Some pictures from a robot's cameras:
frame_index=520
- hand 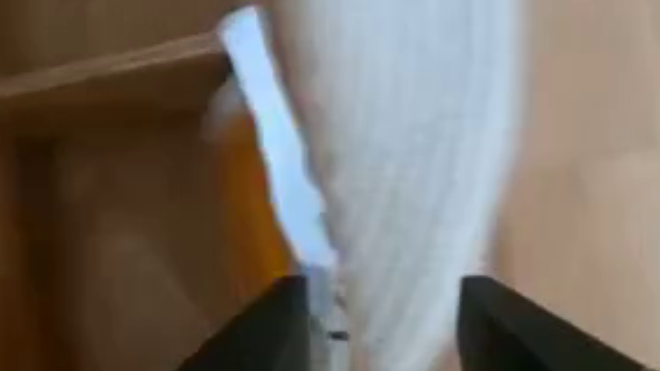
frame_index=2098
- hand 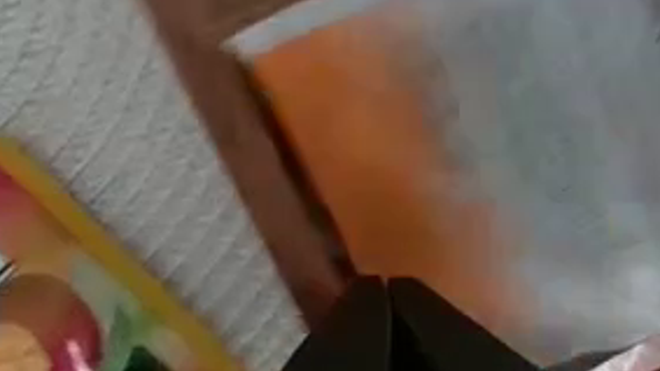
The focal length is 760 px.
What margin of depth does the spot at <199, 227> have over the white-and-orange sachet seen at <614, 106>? 60 mm
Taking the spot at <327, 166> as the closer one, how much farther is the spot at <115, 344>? 47 mm
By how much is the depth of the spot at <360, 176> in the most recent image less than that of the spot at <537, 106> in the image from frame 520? 83 mm
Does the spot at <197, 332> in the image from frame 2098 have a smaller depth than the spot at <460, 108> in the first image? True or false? true
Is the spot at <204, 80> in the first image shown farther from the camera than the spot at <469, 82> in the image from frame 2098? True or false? true
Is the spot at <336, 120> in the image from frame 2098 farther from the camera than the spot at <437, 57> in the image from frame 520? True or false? false
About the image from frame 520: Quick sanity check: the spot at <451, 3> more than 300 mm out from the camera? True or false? false
